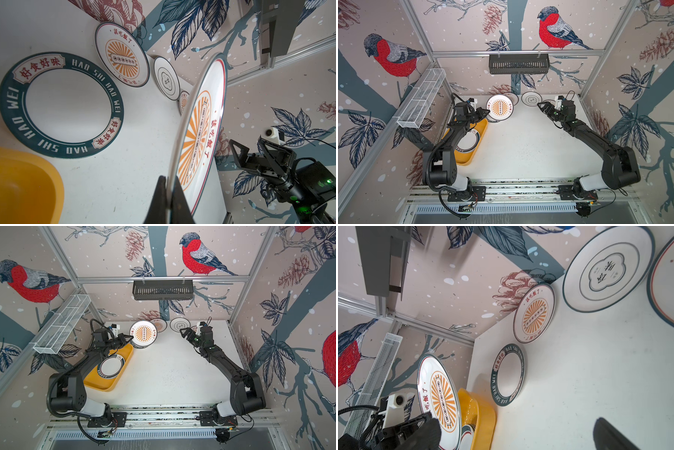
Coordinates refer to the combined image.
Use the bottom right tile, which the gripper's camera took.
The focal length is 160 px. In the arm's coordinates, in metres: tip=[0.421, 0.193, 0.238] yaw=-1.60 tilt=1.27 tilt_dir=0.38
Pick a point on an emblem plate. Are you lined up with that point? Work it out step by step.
Emblem plate: at (608, 267)
Where the gripper would land if lowered straight down: (647, 438)
Error right in the picture ≈ 0.053 m (measured parallel to the ground, though from here the point appears left of the landing spot)
Error up in the picture ≈ 0.279 m
Picture right, in the arm's axes = (cos(yaw), sin(yaw)) = (cos(-1.60), sin(-1.60)) = (-0.029, -1.000)
Picture up, in the arm's axes = (-sin(yaw), cos(yaw)) = (1.000, -0.029)
Move = error right × picture right + error up × picture up = 0.053 × (-0.029, -1.000) + 0.279 × (1.000, -0.029) = (0.277, -0.061) m
Goal = tip + move = (0.421, 0.193) + (0.277, -0.061) = (0.698, 0.132) m
Length of the move = √(0.277² + (-0.061)²) = 0.284 m
Lined up (within 0.02 m)? 0.284 ≥ 0.02, so no
